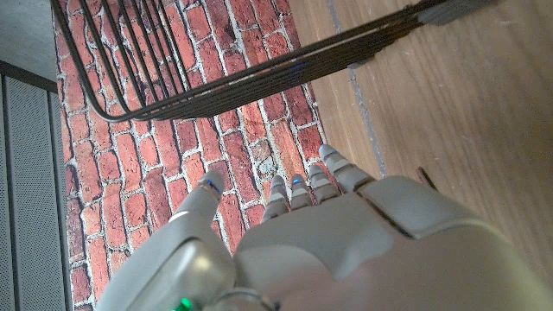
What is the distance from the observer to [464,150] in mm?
130

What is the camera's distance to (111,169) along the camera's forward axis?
0.603 meters

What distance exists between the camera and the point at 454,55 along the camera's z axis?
0.393ft

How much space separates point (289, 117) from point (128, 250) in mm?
578

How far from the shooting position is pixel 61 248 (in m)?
1.109

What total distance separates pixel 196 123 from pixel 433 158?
0.566 metres

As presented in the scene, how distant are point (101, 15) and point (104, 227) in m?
0.635

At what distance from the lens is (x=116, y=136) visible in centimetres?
61.0

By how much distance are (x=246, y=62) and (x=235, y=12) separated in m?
0.148

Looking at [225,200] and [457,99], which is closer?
[457,99]

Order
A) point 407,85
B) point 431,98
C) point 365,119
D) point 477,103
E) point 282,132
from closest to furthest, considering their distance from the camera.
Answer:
point 477,103, point 431,98, point 407,85, point 365,119, point 282,132

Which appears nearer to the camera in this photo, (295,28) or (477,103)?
(477,103)

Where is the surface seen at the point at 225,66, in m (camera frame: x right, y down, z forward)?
(-0.139, -0.256, 0.573)

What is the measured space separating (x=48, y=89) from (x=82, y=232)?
129.9 centimetres

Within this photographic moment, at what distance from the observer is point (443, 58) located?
12.8 cm

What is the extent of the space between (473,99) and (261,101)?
1.586 ft

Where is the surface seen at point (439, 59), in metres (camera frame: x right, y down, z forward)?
(0.114, -0.064, 0.131)

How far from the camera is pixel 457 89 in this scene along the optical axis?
12.4 centimetres

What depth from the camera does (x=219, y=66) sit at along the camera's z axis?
57.8cm

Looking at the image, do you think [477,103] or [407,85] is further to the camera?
[407,85]

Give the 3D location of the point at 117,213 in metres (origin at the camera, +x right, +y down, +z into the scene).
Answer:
(-0.460, 0.145, 0.569)

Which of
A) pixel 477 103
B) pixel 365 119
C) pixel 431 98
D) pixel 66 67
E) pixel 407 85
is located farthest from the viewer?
pixel 66 67

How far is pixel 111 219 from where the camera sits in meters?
0.568
